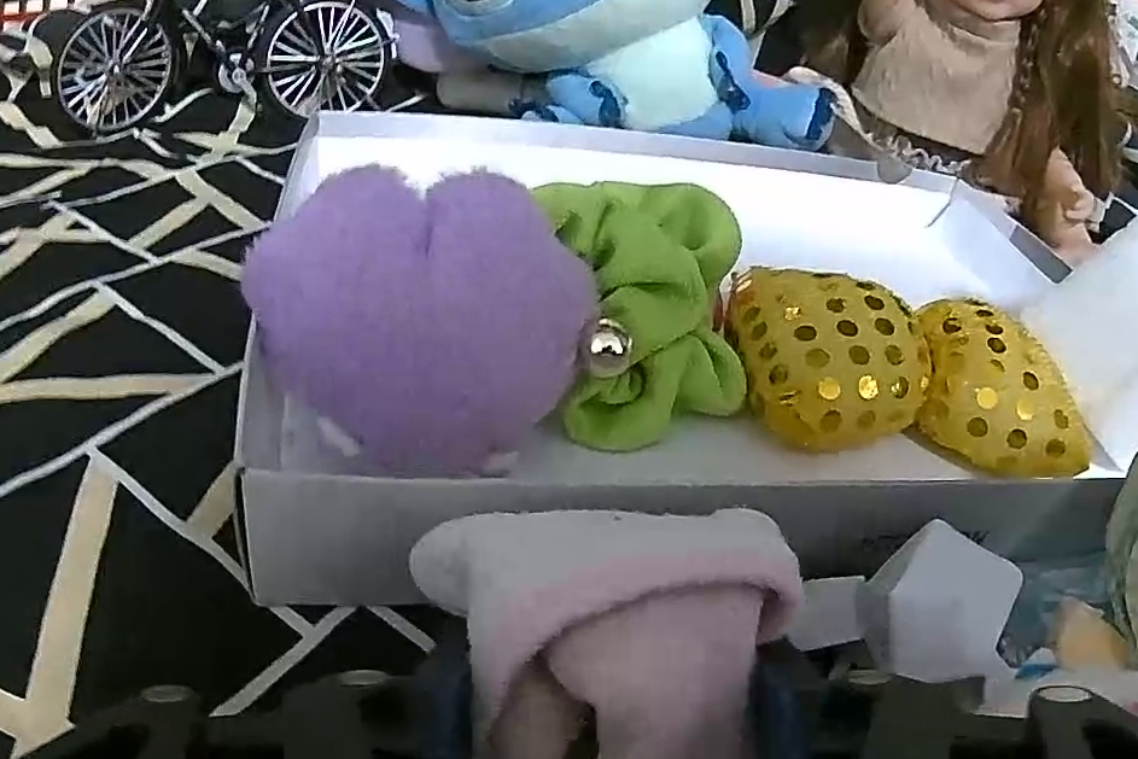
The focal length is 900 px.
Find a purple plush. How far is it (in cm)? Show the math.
Location: (410, 313)
Edges: (318, 187), (526, 435)
Span in the image = sqrt((526 - 318)^2 + (435 - 187)^2) = 324 px
Physical span: about 7.6 cm
Depth = focal length * physical span / span in the image = 900 * 7.6 / 324 = 21.1 cm
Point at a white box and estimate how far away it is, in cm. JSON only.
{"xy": [466, 539], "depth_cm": 13.9}
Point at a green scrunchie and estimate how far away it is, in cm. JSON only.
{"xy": [652, 313], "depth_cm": 22.6}
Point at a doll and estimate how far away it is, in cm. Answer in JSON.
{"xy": [966, 35], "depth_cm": 42.8}
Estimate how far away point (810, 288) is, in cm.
26.5
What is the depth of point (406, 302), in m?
0.20
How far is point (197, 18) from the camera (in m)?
0.39
